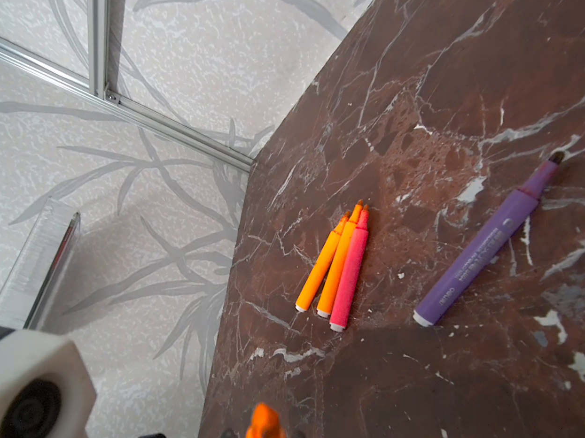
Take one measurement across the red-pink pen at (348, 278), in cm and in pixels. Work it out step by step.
Real size ≈ 11.8 cm
Edges: (335, 331), (367, 210)
Apparent size = √((367 − 335)² + (331 − 210)²) = 125 px
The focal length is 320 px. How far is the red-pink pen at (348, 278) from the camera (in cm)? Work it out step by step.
Distance from the camera = focal length × real size ÷ apparent size = 320 × 11.8 ÷ 125 = 30.2 cm
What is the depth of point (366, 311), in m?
0.294
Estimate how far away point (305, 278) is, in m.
0.415
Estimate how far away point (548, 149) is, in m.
0.193
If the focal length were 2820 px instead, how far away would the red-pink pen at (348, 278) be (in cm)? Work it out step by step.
Distance from the camera = focal length × real size ÷ apparent size = 2820 × 11.8 ÷ 125 = 266.2 cm
